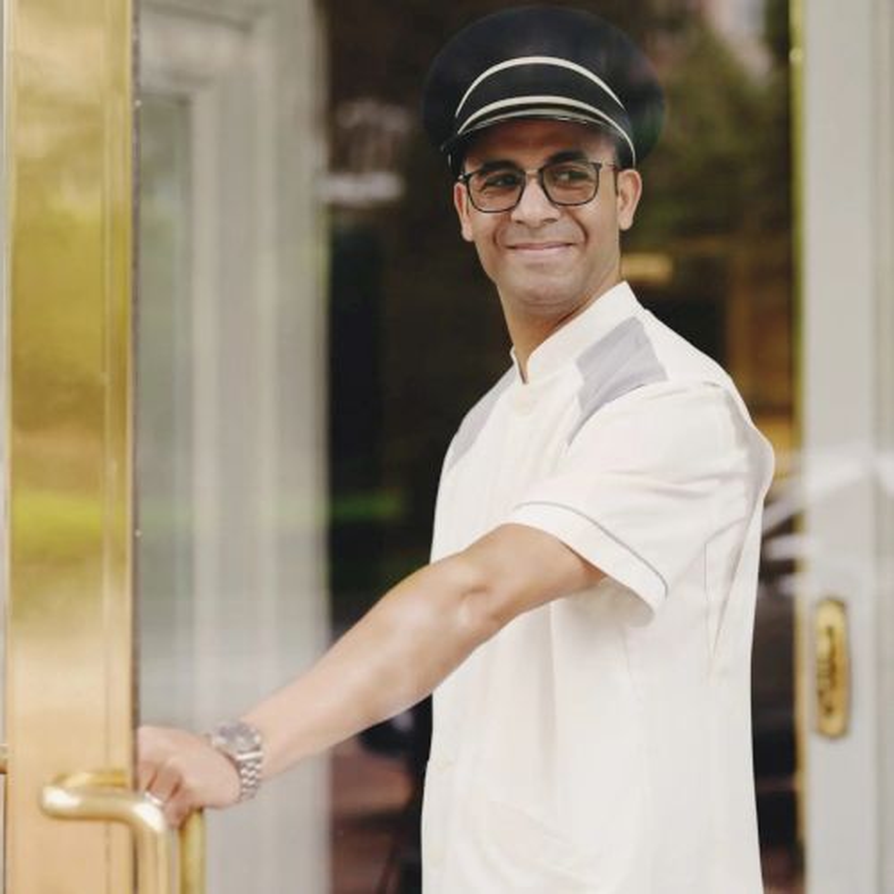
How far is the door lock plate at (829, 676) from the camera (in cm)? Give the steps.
Opposite edges: (833, 597), (833, 740)
Real size ≈ 18.0 cm
Size in the image = 740 - 597 = 143 px
Focal length ≈ 2500 px
Depth = focal length × real size / size in the image = 2500 × 18.0 / 143 = 314.7 cm
